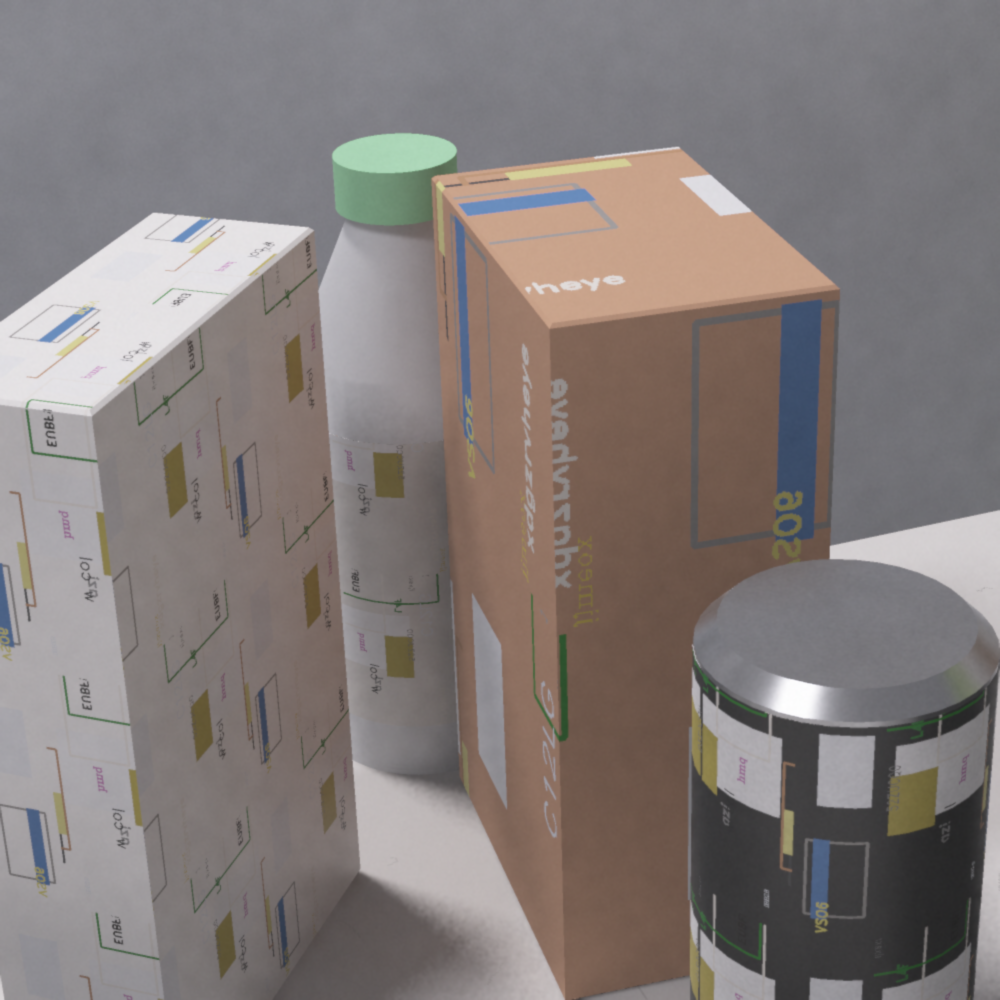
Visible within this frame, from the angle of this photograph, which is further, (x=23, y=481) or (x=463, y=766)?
(x=463, y=766)

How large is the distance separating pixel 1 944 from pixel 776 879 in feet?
0.563

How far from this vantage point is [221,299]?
1.464 ft

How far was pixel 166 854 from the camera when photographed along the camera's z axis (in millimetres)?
452

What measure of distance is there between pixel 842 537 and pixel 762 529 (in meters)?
0.685

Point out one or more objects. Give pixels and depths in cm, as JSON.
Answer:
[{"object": "box", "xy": [613, 514], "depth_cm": 45.9}]

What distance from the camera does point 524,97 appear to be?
3.223 feet

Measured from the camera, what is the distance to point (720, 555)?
0.470 metres

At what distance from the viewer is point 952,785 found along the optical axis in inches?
15.11

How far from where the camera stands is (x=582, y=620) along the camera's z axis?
1.534 feet

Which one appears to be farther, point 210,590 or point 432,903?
point 432,903

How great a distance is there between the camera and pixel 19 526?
0.417 meters

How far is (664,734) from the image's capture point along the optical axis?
0.486 meters

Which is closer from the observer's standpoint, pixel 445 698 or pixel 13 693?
pixel 13 693

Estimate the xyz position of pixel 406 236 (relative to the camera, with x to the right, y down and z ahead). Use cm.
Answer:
(-2.2, -6.3, 54.2)

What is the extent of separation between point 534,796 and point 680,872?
0.037 metres

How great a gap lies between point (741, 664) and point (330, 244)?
2.043ft

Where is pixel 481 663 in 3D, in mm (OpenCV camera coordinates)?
(-4, 39, 544)
